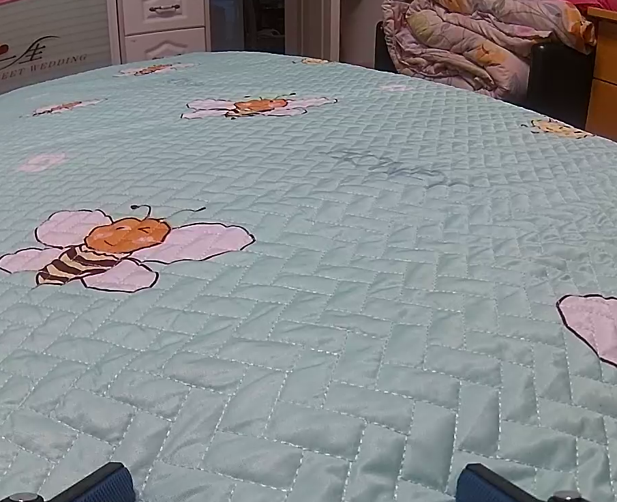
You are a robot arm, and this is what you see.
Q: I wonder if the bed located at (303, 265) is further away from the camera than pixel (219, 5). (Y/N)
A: N.
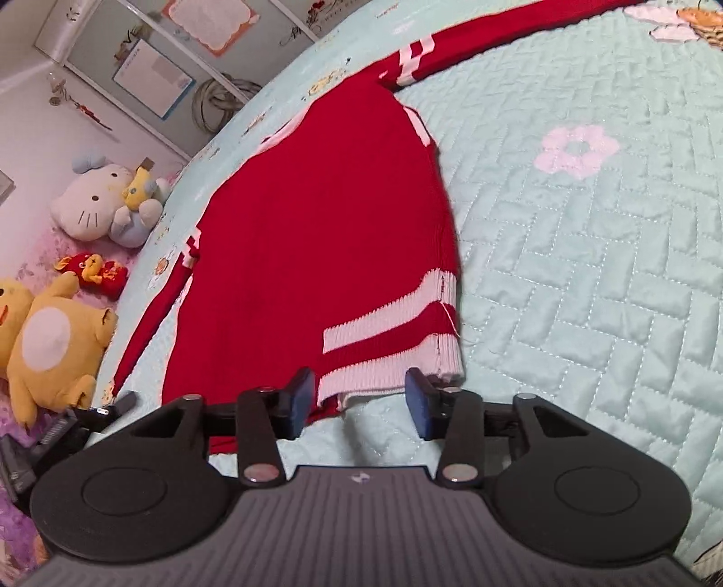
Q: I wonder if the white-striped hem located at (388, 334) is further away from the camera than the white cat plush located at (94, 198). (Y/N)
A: N.
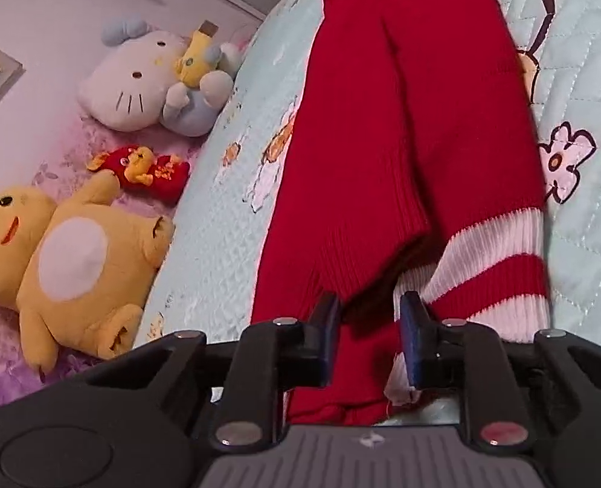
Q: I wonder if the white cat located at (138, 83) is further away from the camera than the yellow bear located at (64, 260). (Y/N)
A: Y.
